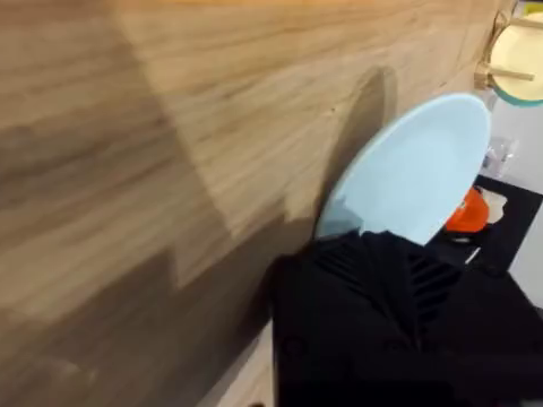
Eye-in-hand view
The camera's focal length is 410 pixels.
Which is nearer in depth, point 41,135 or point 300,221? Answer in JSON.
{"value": "point 41,135"}
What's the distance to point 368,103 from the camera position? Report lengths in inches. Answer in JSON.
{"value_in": 7.5}
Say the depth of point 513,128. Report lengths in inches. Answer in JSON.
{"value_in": 87.6}
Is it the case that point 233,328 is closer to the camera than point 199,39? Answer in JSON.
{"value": false}
